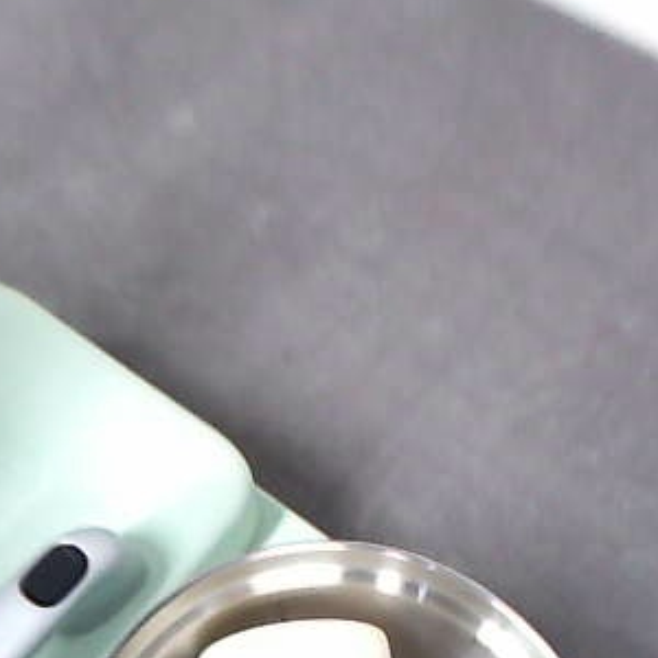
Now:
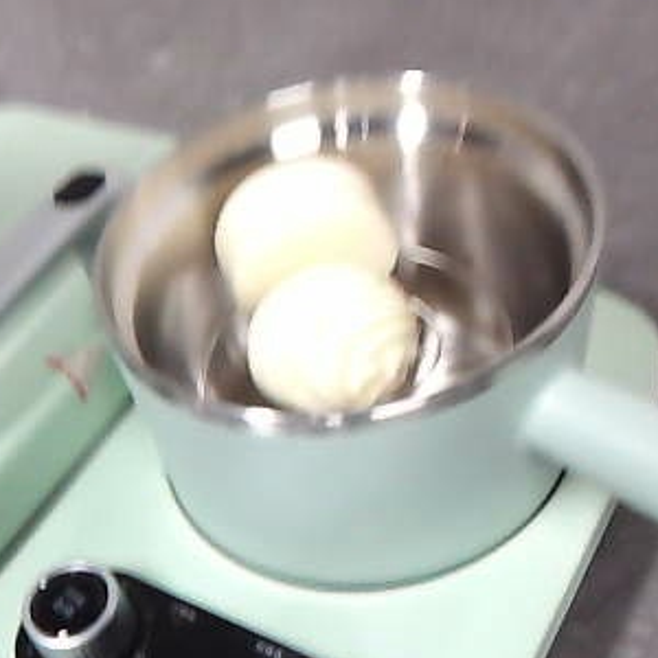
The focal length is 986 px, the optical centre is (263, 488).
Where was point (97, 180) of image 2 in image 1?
[76, 569]
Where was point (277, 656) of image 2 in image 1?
out of view
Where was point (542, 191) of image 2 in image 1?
out of view
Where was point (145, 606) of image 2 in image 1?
out of view
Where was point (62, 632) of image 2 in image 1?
out of view
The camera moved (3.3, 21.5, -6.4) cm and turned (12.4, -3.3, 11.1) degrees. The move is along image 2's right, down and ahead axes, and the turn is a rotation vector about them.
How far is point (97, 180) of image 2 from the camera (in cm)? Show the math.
Match in image 1: (76, 569)
Lens distortion: small
Corrected for the turn = (76, 569) rotated by (-12.4, 3.3, -11.1) degrees = (168, 819)
Disparity in y = 819 - 180 = 639 px
Pixels from centre = 819 - 488 = 331 px
Depth = (focal length * move down - pixels from centre * move ahead) / disparity = (986 * 21.5 - 331 * (-6.4)) / 639 = (21199 - (-2118.4)) / 639 = 23317.4 / 639 = 36.5 cm
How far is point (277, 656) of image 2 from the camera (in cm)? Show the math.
Match in image 1: out of view, so can't triangulate
Depth by eye: about 31.6 cm
